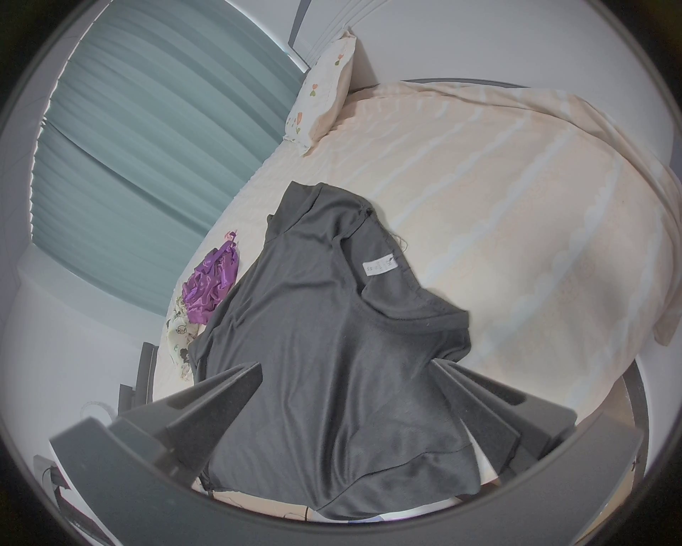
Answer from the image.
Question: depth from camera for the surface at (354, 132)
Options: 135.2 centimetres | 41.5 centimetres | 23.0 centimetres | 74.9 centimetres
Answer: 41.5 centimetres

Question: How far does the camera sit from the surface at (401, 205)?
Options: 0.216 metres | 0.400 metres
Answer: 0.216 metres

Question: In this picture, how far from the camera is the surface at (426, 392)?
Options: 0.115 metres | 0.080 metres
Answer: 0.115 metres

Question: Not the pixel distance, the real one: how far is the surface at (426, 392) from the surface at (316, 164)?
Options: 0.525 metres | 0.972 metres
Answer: 0.525 metres

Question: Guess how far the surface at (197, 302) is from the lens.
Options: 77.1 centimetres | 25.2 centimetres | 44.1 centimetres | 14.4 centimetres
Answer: 44.1 centimetres

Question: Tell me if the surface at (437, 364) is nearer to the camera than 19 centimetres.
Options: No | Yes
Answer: Yes

